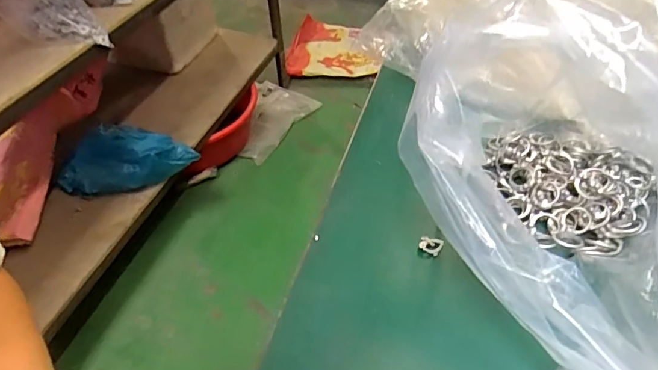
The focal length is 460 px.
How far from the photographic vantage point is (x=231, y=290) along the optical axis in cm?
111.0

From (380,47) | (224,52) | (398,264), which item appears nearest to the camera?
(398,264)

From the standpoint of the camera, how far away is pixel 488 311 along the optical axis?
0.307m

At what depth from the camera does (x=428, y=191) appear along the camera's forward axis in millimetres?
264

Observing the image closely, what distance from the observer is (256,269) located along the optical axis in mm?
1132

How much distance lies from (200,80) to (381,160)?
1.084m

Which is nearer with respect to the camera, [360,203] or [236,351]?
[360,203]

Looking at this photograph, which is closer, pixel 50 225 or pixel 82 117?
pixel 50 225

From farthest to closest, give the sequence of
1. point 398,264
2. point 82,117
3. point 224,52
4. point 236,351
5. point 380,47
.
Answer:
point 224,52
point 82,117
point 236,351
point 380,47
point 398,264

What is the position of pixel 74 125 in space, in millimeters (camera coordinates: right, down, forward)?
(-625, -147, 1148)

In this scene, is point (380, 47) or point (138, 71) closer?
point (380, 47)

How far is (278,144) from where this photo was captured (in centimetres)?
146.4

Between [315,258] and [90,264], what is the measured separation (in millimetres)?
771

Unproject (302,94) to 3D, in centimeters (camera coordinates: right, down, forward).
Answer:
(-9.4, -31.9, 163.5)

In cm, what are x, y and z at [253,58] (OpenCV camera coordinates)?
(-23.3, -38.8, 142.4)

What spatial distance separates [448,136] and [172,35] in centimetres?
134.5

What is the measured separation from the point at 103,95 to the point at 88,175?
397 millimetres

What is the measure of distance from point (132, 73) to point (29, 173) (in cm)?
47.6

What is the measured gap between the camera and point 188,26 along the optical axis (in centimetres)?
146.7

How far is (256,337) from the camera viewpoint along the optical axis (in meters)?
1.003

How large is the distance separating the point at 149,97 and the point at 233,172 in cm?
31.6

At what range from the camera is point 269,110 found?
158.5cm

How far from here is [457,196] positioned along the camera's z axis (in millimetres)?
255
